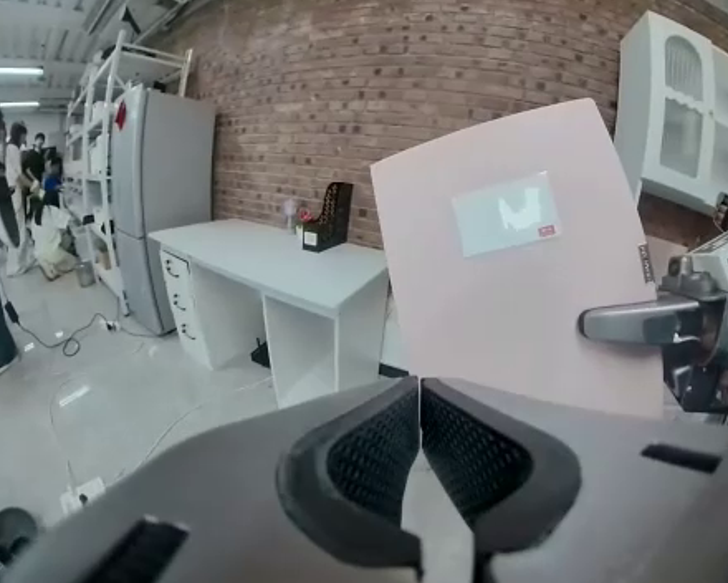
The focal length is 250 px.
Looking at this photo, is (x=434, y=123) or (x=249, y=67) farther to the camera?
(x=249, y=67)

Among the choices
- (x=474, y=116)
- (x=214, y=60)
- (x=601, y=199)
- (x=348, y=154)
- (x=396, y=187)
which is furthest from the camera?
(x=214, y=60)

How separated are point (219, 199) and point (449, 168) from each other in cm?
191.5

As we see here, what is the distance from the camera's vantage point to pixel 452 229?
0.681 feet

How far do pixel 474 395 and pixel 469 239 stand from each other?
0.486 feet

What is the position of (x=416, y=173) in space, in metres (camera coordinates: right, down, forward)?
(0.048, -0.115, 0.221)

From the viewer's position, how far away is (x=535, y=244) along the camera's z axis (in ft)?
0.567

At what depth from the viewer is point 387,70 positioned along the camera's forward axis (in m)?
0.901

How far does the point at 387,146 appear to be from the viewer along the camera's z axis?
41.11 inches

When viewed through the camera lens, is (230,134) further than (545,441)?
Yes

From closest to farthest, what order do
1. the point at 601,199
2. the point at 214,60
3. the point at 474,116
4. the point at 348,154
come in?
the point at 601,199, the point at 474,116, the point at 348,154, the point at 214,60

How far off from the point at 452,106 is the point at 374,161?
1.447ft

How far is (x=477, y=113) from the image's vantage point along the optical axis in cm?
82.0

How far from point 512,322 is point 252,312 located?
155.5cm

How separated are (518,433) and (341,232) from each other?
1246 millimetres

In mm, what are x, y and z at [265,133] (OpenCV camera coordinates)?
(-624, -915, 1307)

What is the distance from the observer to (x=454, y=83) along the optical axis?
2.655 feet

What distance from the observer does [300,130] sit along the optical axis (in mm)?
1204

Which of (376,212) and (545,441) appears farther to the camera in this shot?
(376,212)

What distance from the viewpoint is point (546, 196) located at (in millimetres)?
162

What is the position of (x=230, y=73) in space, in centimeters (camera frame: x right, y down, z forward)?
(-98.3, -141.4, 127.1)

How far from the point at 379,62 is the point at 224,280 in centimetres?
134.5

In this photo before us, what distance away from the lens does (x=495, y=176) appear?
0.181 meters
